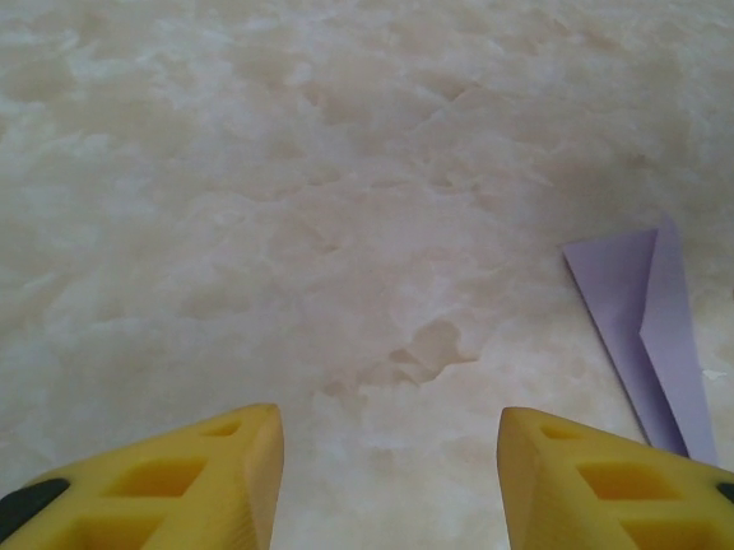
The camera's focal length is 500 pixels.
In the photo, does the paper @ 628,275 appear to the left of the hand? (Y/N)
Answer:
N.
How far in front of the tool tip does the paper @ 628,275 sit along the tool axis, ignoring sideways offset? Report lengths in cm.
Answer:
19.5 centimeters.
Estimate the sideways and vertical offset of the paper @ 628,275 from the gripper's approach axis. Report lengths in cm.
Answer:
Right by 14.4 centimeters and down by 7.5 centimeters.
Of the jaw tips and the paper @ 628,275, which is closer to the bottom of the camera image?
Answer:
The jaw tips.
